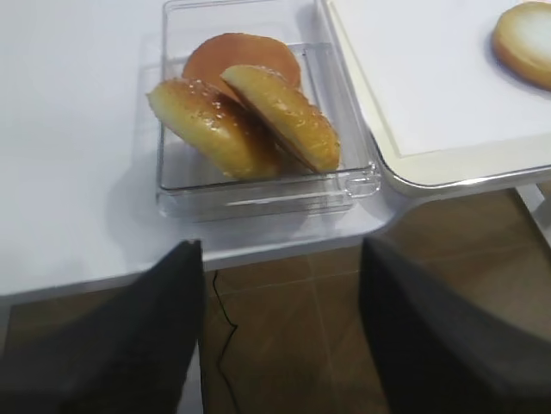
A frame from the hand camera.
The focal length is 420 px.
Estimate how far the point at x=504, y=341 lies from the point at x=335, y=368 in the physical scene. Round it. 101 cm
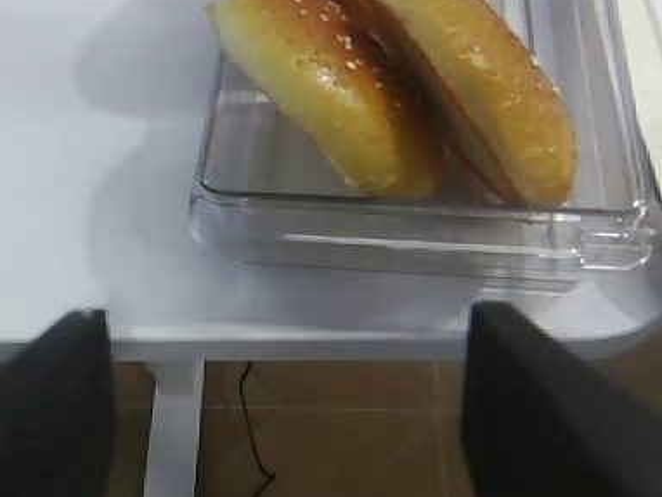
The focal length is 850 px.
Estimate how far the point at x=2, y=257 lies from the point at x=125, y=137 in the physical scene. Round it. 7 cm
